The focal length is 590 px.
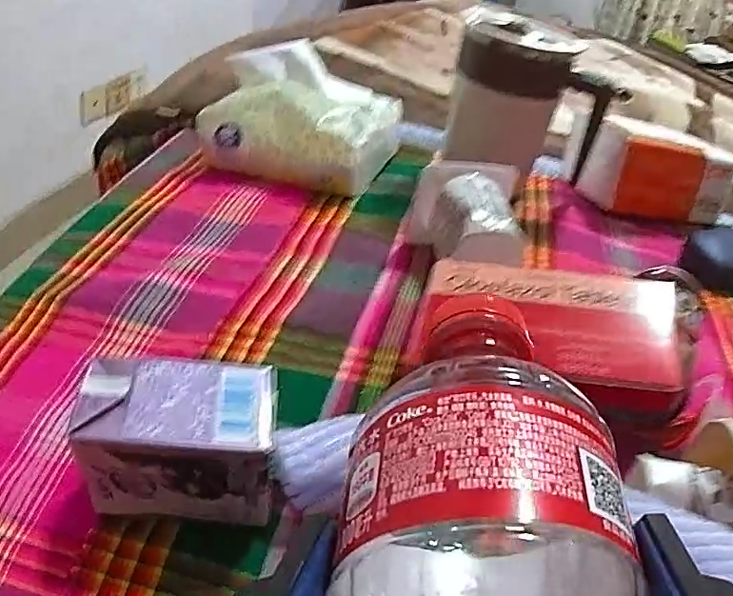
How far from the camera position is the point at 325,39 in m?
0.893

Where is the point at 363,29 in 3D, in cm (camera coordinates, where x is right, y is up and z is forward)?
(-2.6, 49.5, 100.8)

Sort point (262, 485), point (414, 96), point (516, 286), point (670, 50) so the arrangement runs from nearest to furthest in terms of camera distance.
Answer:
point (262, 485) → point (516, 286) → point (414, 96) → point (670, 50)

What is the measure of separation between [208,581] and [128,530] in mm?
39

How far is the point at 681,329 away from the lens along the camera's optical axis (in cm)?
24.6

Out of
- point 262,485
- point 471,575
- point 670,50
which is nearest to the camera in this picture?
point 471,575

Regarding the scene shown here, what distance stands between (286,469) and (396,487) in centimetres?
11.5

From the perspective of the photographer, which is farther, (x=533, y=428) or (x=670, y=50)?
(x=670, y=50)

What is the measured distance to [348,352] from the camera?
0.288m

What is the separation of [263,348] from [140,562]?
0.402ft

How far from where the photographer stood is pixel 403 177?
45.4 cm

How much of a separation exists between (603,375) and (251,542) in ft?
0.484

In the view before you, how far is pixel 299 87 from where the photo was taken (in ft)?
1.381

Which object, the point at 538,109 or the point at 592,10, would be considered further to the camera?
the point at 592,10

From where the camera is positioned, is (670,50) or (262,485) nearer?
(262,485)

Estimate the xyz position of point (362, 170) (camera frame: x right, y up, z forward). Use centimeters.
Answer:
(-0.5, 9.0, 41.0)

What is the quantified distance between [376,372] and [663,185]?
0.304 m

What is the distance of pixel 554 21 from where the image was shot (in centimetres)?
181.5

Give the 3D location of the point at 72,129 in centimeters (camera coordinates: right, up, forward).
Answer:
(-74.9, 43.1, 129.8)

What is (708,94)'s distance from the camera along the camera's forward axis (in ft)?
4.389

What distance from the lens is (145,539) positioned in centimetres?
19.6

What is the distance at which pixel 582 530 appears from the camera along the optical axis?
8.3cm

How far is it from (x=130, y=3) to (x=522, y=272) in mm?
1488
